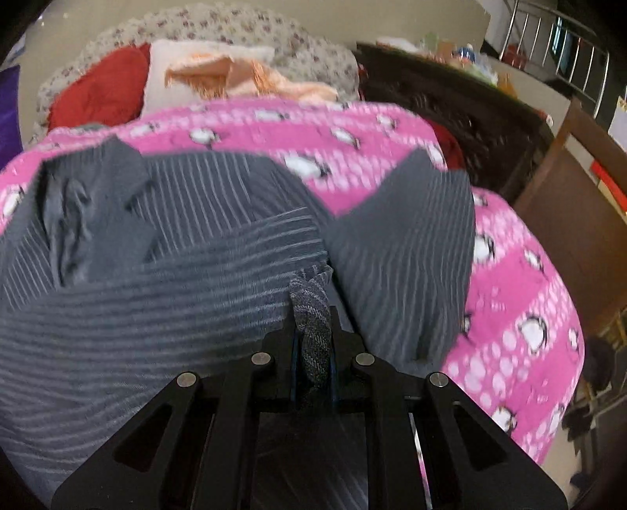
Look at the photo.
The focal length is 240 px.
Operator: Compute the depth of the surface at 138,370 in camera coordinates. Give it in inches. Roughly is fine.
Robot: 4
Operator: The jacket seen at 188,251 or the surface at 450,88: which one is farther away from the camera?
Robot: surface at 450,88
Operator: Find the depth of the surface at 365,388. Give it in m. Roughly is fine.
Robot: 0.07
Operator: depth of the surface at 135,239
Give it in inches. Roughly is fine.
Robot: 6
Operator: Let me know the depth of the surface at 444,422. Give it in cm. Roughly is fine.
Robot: 5
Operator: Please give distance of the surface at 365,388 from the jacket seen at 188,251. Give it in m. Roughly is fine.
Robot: 0.14
